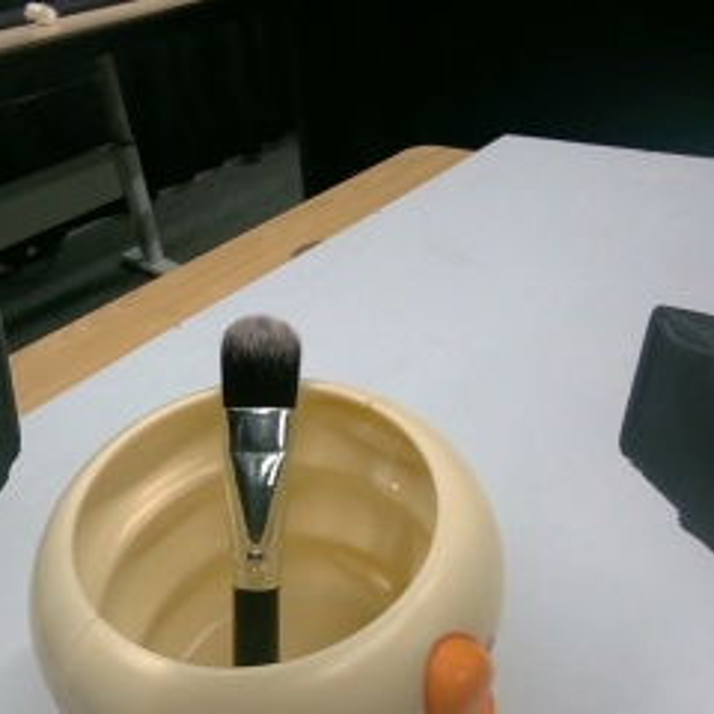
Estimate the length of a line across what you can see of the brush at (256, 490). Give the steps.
Real size ≈ 1.5 cm
Opposite edges: (227, 490), (287, 490)
Apparent size = 287 − 227 = 60 px
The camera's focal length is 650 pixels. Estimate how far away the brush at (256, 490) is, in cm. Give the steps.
Distance = focal length × real size / apparent size = 650 × 1.5 / 60 = 16.2 cm
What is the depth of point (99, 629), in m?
0.118
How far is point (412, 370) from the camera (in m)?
0.335
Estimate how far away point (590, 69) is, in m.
0.802
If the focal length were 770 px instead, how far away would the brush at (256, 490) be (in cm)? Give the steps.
Distance = focal length × real size / apparent size = 770 × 1.5 / 60 = 19.2 cm
